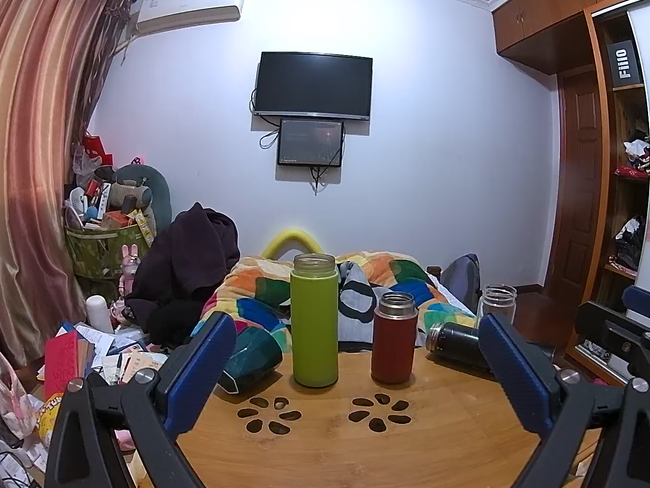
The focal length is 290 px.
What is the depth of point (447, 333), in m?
0.433
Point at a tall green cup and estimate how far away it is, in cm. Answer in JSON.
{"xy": [314, 321], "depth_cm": 35.6}
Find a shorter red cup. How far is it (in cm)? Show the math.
Location: (394, 339)
Endpoints: (372, 337), (416, 339)
Size in pixels = sqrt((416 - 372)**2 + (339 - 337)**2) = 44 px
True size ~ 6.0 cm
Distance from the camera = focal length * true size / size in pixels = 290 * 6.0 / 44 = 39.5 cm
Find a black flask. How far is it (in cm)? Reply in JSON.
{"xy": [457, 344], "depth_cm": 41.6}
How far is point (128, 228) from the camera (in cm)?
127.8
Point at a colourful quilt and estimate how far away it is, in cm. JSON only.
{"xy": [391, 275], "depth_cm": 108.8}
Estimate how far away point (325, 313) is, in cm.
36.0
